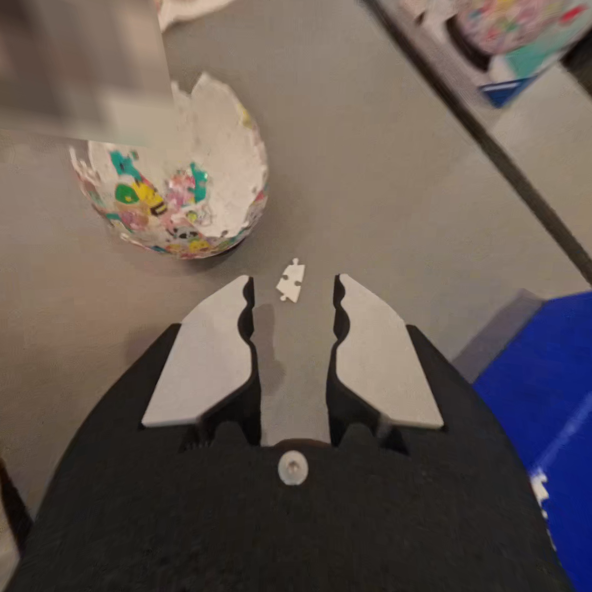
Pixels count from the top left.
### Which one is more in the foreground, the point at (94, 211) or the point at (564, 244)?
the point at (94, 211)

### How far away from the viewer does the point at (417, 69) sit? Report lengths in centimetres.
31.2 centimeters

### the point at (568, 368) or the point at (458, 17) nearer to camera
the point at (568, 368)

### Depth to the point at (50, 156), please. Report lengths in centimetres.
25.6 centimeters

